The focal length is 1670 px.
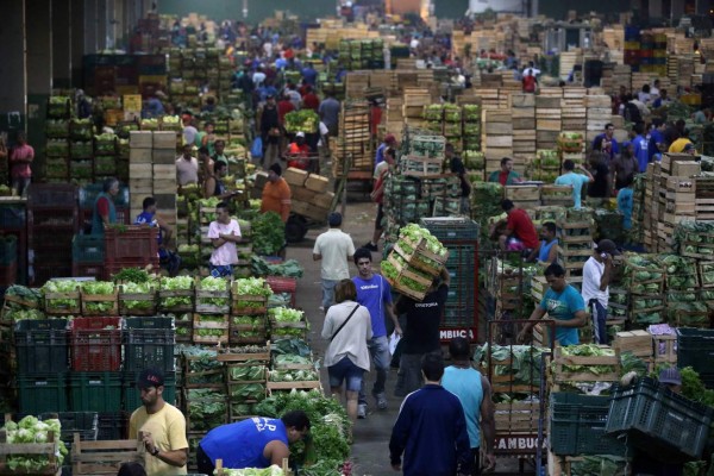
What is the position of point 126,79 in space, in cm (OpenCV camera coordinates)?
(-565, -390, 4091)

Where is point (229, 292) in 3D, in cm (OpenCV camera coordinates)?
(-127, 54, 1656)

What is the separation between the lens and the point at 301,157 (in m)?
30.7

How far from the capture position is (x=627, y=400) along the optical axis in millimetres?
11352

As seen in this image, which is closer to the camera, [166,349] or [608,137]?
[166,349]

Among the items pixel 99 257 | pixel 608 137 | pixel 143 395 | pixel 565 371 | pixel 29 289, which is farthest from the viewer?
pixel 608 137

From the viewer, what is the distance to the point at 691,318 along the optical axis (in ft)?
63.3

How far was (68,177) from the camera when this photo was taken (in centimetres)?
2606

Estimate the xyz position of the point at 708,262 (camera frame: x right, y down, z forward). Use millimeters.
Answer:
(4145, 288, 19641)

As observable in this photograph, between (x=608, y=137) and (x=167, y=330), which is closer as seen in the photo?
(x=167, y=330)

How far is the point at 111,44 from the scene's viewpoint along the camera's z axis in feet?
190

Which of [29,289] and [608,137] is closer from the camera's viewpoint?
[29,289]

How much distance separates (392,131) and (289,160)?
2546mm

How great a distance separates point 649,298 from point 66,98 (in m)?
11.2

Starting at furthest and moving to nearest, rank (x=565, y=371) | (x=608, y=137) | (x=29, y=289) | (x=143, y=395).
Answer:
1. (x=608, y=137)
2. (x=29, y=289)
3. (x=565, y=371)
4. (x=143, y=395)

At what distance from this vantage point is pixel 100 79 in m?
40.7

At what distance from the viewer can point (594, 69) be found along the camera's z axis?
48.0 metres

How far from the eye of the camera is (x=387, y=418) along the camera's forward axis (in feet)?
54.9

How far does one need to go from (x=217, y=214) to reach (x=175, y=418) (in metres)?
10.9

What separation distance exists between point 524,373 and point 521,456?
0.78 meters

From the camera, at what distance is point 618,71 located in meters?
45.4

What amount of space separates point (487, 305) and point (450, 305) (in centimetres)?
105

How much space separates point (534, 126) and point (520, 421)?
16.6 meters
